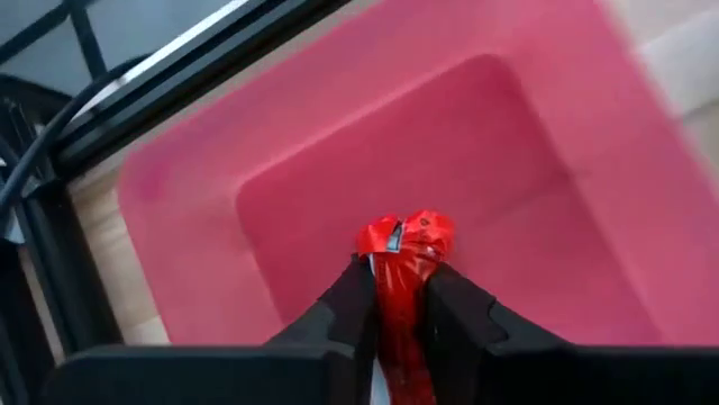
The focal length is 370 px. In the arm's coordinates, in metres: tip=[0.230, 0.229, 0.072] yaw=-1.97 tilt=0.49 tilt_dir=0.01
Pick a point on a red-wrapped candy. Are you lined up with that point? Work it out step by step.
Red-wrapped candy: at (406, 253)
Spot straight below the gripper: (396, 269)
Offset right in the picture ≈ 0.005 m
Offset up in the picture ≈ 0.005 m
Picture right, in the arm's axes = (cos(yaw), sin(yaw)) = (cos(-1.97), sin(-1.97)) = (-0.389, -0.921)
Picture up, in the arm's axes = (-sin(yaw), cos(yaw)) = (0.921, -0.389)
Move = offset right × picture right + offset up × picture up = 0.005 × (-0.389, -0.921) + 0.005 × (0.921, -0.389) = (0.003, -0.007) m
Target = tip + move = (0.230, 0.229) + (0.003, -0.007) = (0.233, 0.222) m
Length of the move = √(0.003² + (-0.007)²) = 0.008 m
Lined up (within 0.02 m)? 0.008 < 0.02, so yes
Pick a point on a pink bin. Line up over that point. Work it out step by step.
Pink bin: at (562, 169)
Spot straight below the gripper: (396, 269)
Offset right in the picture ≈ 0.070 m
Offset up in the picture ≈ 0.043 m
Picture right, in the arm's axes = (cos(yaw), sin(yaw)) = (cos(-1.97), sin(-1.97)) = (-0.389, -0.921)
Picture up, in the arm's axes = (-sin(yaw), cos(yaw)) = (0.921, -0.389)
Move = offset right × picture right + offset up × picture up = 0.070 × (-0.389, -0.921) + 0.043 × (0.921, -0.389) = (0.012, -0.081) m
Target = tip + move = (0.230, 0.229) + (0.012, -0.081) = (0.242, 0.148) m
Length of the move = √(0.012² + (-0.081)²) = 0.082 m
Lined up before moving (within 0.02 m)? 0.082 ≥ 0.02, so no
